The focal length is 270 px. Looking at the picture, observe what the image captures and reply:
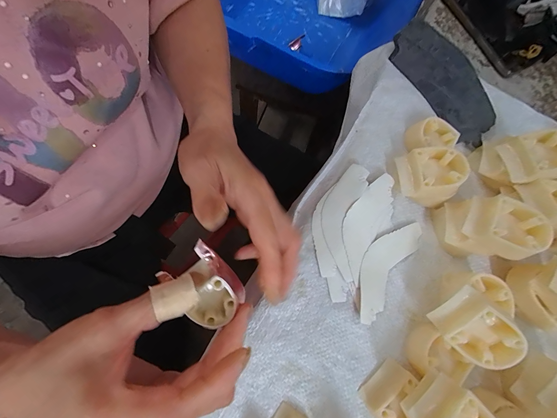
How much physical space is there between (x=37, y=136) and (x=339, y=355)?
28.9 centimetres

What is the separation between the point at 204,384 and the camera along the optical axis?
12.8cm

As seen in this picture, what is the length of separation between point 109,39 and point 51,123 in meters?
0.068

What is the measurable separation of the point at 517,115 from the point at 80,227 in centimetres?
55.0

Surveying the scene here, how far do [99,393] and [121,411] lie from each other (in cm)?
1.5

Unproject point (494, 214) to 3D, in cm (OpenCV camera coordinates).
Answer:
(19.2, 0.5, 23.8)

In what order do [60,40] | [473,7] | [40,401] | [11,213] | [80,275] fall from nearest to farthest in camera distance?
[40,401]
[60,40]
[11,213]
[80,275]
[473,7]

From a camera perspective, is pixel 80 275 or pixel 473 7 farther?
pixel 473 7

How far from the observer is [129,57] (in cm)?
19.5

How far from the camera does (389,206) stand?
0.281 metres

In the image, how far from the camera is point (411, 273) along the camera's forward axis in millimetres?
274

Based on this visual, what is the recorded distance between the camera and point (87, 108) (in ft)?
0.607

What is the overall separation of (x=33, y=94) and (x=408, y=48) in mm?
370

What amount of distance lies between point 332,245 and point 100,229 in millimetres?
242

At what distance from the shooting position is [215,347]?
16.0cm

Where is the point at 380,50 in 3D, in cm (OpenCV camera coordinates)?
(13.4, -20.8, 35.0)

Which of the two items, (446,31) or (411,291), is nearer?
(411,291)

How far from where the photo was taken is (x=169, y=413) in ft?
0.391

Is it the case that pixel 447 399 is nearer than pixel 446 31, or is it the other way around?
pixel 447 399

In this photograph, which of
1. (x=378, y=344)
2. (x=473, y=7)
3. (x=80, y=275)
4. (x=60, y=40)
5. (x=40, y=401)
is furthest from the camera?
(x=473, y=7)

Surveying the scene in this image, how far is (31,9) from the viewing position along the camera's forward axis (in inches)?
5.80

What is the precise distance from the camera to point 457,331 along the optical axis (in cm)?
21.8

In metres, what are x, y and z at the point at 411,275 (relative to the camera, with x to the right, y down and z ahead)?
(0.136, 0.068, 0.274)
